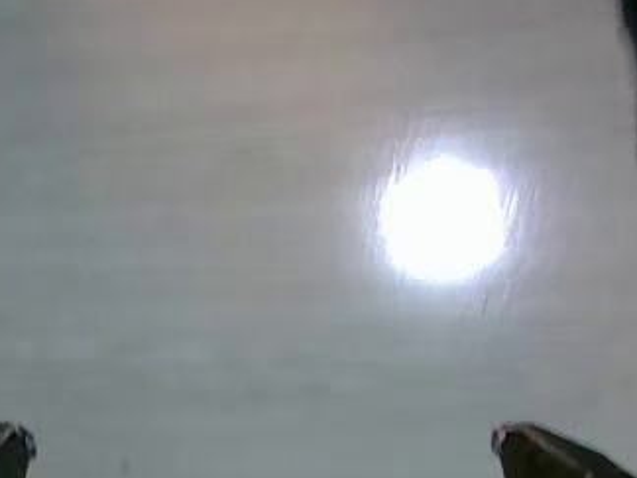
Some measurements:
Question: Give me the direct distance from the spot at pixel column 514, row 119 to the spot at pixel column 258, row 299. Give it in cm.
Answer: 23.3

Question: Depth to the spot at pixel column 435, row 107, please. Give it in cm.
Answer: 57.3

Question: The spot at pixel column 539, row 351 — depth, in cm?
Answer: 63.3

